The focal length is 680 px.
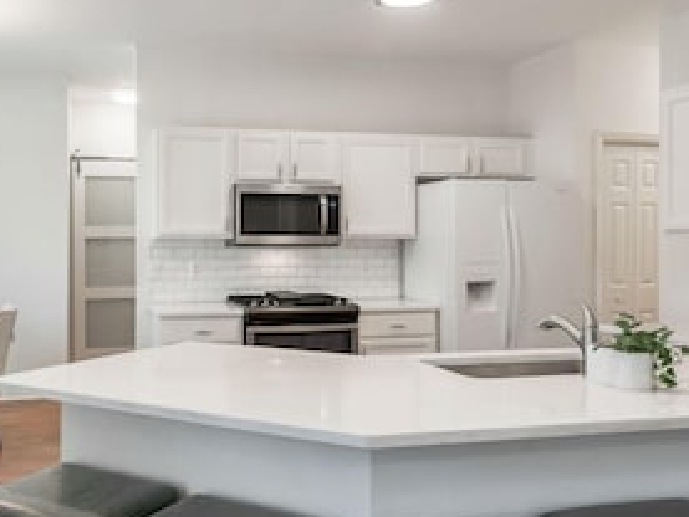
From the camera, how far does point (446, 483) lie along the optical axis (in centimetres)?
185

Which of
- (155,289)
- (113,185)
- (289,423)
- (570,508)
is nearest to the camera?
(289,423)

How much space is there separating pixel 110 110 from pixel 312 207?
2.64 meters

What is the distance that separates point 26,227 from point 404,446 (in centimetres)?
456

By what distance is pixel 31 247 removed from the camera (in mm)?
5204

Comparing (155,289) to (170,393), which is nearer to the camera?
(170,393)

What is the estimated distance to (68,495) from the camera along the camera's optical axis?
5.79 feet

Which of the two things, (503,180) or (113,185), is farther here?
(113,185)

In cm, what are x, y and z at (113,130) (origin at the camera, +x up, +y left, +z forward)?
(121, 221, 614)

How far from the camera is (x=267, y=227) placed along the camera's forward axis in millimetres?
4622

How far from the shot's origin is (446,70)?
551 cm

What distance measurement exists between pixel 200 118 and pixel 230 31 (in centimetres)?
69

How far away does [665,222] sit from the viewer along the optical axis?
3.54 metres

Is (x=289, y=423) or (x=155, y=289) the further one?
(x=155, y=289)

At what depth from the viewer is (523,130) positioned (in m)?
5.52

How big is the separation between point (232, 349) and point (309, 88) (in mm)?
2975

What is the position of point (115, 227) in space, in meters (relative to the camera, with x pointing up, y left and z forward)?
(0.29, 2.17, 6.11)

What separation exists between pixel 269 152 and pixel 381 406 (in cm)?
314

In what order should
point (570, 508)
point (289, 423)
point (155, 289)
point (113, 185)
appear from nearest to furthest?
point (289, 423) → point (570, 508) → point (155, 289) → point (113, 185)

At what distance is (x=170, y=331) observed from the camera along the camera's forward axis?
424 cm

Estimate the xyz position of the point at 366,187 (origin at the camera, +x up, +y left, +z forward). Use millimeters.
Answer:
(514, -124, 4947)

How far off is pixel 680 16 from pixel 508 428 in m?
3.07

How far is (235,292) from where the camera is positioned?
16.2 feet
